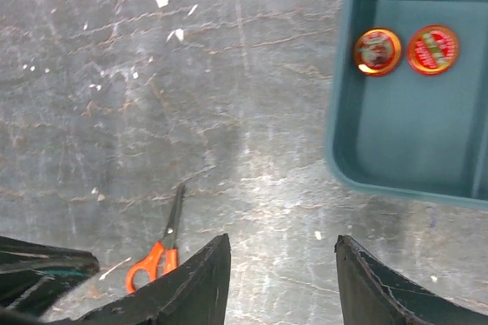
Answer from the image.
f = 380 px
I need to know whether the teal compartment tray at (422, 146) is less than 20cm from the hand's fingertips. Yep.
How much more forward travel do the fingers need to be level with the lid at (379, 43)? Tell me briefly. Looks like 11.5cm.
Left or right: where is the lid at (379, 43) relative to the jaws? Tell me briefly. Right for the lid at (379, 43).
